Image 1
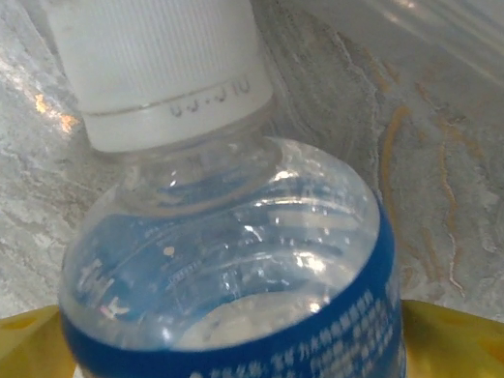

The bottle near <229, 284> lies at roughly 7 cm from the camera.
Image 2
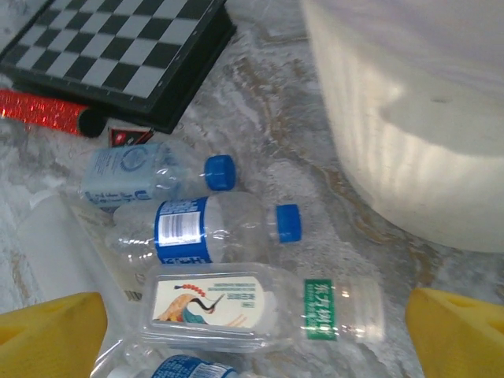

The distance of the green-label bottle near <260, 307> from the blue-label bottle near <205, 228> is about 7 cm.
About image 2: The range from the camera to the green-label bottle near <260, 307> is 19 cm.
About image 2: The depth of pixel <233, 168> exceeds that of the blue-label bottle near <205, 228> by 5 cm.
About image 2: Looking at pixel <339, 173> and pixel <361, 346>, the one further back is pixel <339, 173>.
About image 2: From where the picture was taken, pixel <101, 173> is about 28 cm away.
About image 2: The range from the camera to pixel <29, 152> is 42 cm.
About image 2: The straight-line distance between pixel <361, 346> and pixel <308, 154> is 17 cm.
